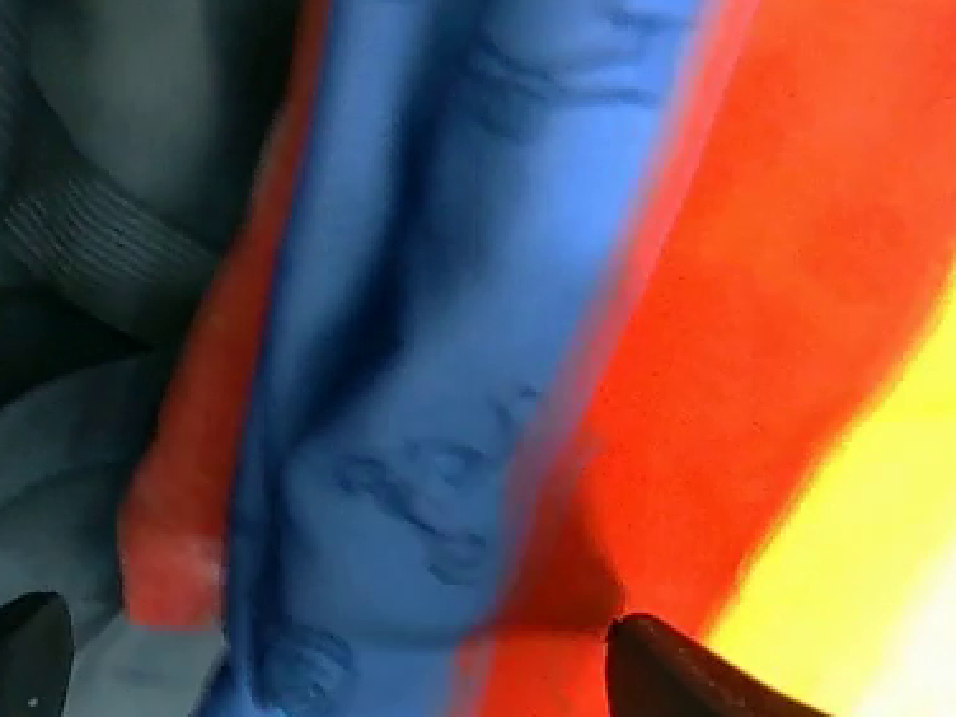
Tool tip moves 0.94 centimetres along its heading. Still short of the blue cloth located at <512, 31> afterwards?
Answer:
yes
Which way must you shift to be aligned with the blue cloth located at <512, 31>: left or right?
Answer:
right
